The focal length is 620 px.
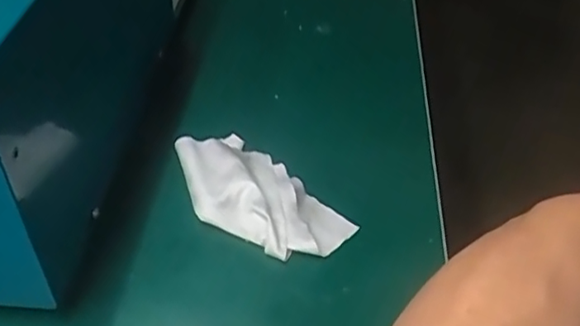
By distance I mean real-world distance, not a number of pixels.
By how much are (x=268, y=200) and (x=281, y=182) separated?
25 mm

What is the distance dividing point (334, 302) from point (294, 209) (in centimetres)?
6.8

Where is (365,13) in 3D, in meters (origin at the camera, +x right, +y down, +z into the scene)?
(0.071, -0.139, 0.574)

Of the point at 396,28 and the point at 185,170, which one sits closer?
the point at 185,170

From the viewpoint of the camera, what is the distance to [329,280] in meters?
0.371

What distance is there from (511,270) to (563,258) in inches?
1.36

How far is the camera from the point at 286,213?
39.6 cm

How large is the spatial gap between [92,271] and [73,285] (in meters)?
0.013

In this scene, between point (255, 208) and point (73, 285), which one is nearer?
point (73, 285)

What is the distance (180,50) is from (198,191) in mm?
173

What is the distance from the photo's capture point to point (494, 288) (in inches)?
11.18

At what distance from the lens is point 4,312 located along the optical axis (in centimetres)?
33.7

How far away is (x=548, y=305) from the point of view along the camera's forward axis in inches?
11.13

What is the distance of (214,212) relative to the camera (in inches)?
15.49

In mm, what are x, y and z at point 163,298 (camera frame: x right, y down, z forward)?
(-74, 79, 361)

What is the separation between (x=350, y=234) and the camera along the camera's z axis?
39.4cm

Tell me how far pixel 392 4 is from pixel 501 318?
36.5 centimetres

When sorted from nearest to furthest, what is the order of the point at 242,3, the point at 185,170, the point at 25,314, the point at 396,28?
the point at 25,314, the point at 185,170, the point at 396,28, the point at 242,3

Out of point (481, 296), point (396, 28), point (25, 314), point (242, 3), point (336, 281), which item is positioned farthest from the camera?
point (242, 3)

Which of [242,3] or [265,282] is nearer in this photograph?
[265,282]

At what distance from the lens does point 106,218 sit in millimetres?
376

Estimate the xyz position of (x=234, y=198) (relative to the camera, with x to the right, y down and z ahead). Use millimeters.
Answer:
(-36, 23, 395)

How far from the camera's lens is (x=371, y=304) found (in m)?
0.362
